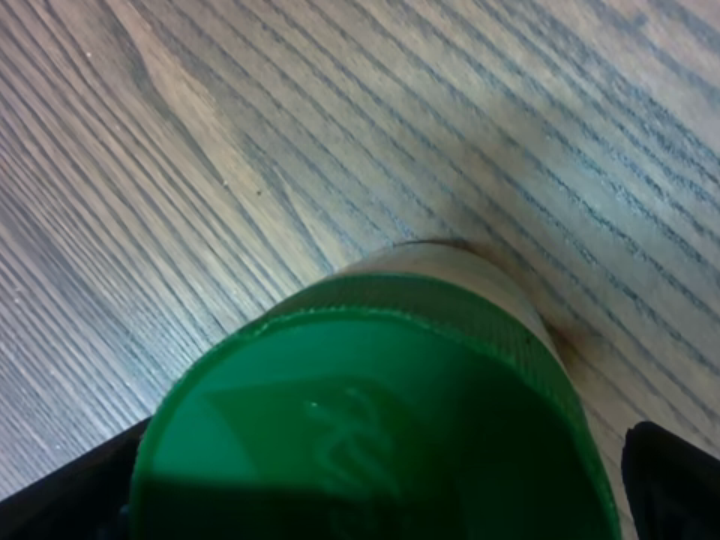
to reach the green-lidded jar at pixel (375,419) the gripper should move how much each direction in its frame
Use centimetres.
left by 0.4 cm, up by 2.8 cm, back by 2.4 cm
